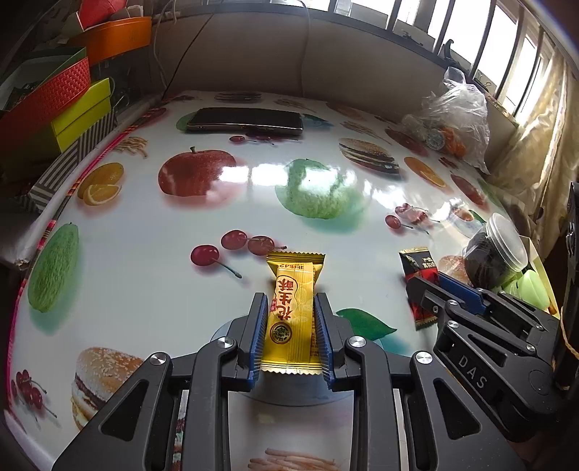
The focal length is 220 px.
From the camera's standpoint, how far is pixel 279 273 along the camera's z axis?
128 mm

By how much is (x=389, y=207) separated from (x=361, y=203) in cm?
3.3

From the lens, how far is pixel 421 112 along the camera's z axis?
0.350 meters

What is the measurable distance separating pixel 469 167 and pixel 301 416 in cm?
58.7

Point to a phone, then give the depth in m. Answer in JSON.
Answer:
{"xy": [246, 120], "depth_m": 0.270}

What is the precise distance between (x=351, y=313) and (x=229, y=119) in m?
0.283

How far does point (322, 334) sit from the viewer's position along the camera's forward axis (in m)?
0.088

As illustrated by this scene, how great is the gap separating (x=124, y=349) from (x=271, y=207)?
0.520 feet

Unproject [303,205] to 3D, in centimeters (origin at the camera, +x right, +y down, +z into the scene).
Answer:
(1.4, -3.3, 19.5)

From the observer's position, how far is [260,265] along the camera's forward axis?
0.505ft

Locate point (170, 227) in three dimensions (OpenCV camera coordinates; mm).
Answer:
(-93, -13, 159)

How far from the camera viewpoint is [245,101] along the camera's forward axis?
1.118ft

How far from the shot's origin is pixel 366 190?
0.743ft

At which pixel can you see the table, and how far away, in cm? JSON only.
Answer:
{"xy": [145, 232], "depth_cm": 15.2}

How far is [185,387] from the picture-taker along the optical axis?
0.213ft

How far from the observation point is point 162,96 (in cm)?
34.6

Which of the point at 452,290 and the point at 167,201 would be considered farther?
the point at 167,201

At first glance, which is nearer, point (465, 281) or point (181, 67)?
point (465, 281)

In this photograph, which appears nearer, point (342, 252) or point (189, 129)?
point (342, 252)

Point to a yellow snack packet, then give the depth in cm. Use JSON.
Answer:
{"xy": [292, 312], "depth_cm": 11.3}
